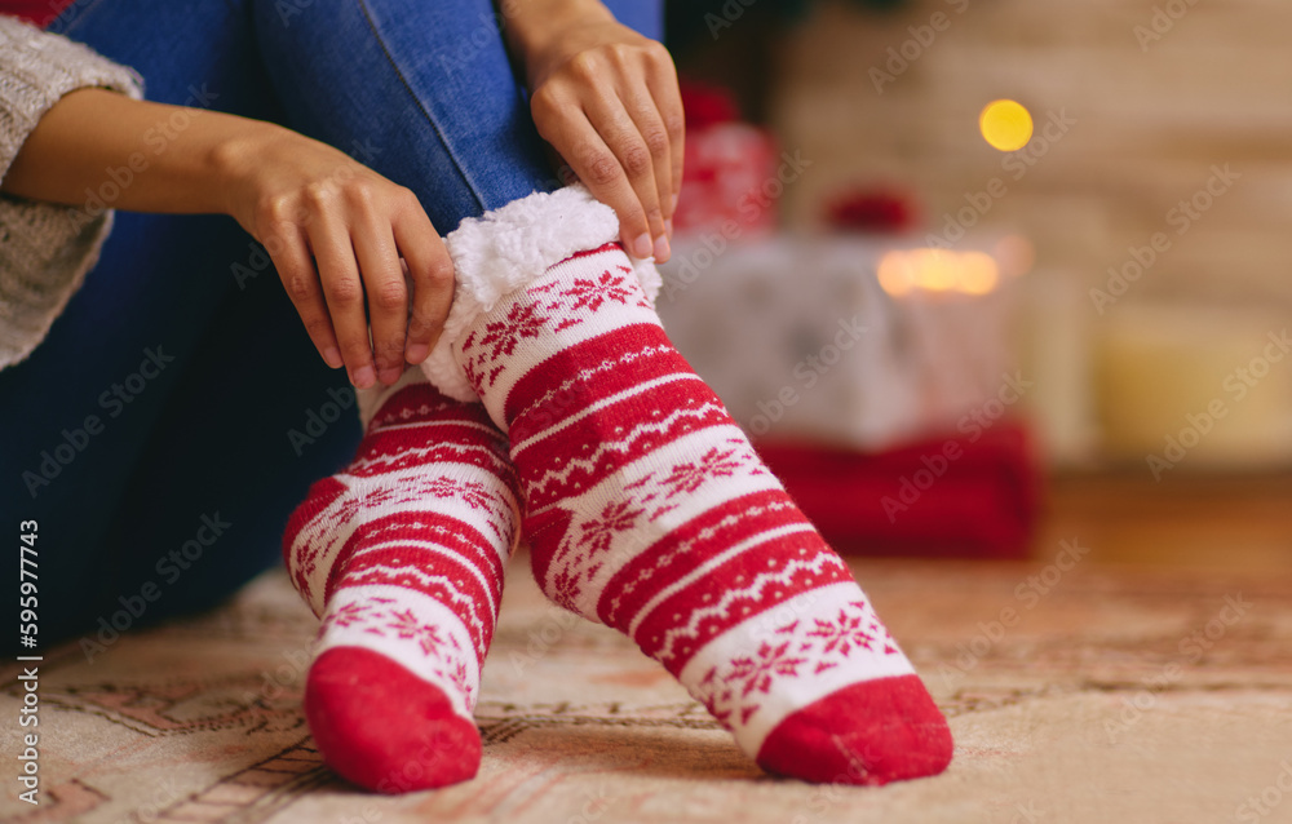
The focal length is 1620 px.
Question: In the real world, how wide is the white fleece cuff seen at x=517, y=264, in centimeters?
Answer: It's about 11.7 cm across.

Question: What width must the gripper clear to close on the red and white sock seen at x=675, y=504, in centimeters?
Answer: Just about 11.9 cm.

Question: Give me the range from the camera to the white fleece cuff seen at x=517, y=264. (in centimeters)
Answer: 78.1 cm, roughly.

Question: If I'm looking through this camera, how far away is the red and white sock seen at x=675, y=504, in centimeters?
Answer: I'd estimate 76.7 cm.

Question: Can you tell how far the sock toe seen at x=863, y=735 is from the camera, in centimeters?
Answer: The depth is 71.5 cm.

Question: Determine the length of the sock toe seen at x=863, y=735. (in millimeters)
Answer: close to 84 mm

